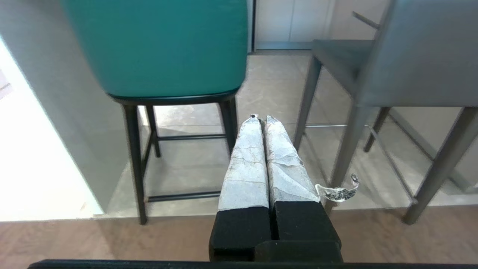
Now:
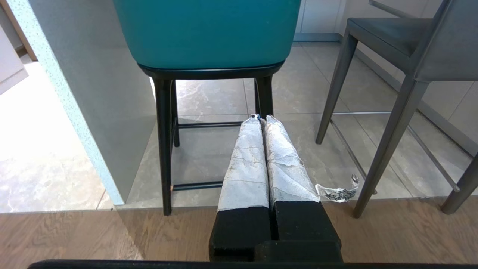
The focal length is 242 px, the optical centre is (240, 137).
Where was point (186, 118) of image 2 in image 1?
[170, 129]
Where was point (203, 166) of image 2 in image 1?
[181, 176]
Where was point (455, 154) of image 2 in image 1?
[424, 165]
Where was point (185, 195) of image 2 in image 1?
[161, 206]
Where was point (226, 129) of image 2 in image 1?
[206, 140]
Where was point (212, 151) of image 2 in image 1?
[191, 161]
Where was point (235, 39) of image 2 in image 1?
[187, 72]
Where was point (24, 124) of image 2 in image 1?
[14, 135]
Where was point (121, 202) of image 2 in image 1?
[100, 212]
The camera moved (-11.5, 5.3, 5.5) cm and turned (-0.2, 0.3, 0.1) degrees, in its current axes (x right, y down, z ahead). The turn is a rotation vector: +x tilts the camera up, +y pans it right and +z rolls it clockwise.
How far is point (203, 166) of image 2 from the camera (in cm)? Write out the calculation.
In image 1: (181, 176)
Lens distortion: small
With the camera's turn undone = (181, 176) rotated by (0.2, -0.3, -0.1) degrees = (180, 175)
Shift in x = 180 - 203 = -23 px
Pixels from centre = 180 - 240 = -60 px
Depth = (focal length * move right - pixels from centre * move ahead) / shift = (242 * (-11.5) - (-60) * 5.5) / (-23) = (-2783 - (-330)) / (-23) = -2453 / (-23) = 106.7 cm
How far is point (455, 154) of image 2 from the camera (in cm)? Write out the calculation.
In image 1: (424, 165)
Lens distortion: small
With the camera's turn undone = (424, 165) rotated by (0.2, -0.3, -0.1) degrees = (422, 164)
Shift in x = 422 - 455 = -33 px
Pixels from centre = 422 - 240 = 182 px
Depth = (focal length * move right - pixels from centre * move ahead) / shift = (242 * (-11.5) - 182 * 5.5) / (-33) = (-2783 - 1001) / (-33) = -3784 / (-33) = 114.7 cm
